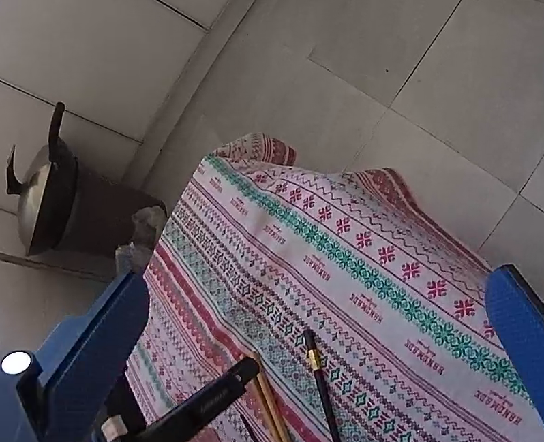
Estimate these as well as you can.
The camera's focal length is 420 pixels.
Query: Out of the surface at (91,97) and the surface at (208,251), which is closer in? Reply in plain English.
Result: When the surface at (91,97) and the surface at (208,251) are compared by distance to the camera, the closer is the surface at (208,251).
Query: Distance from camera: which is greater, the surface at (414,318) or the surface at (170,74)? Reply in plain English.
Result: Seen from the camera, of the surface at (414,318) and the surface at (170,74) the further one is the surface at (170,74).
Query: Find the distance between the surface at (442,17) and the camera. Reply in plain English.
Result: The surface at (442,17) sits 65.4cm from the camera.
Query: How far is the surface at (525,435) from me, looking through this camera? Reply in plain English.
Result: The photo places the surface at (525,435) at a depth of 22.1cm.
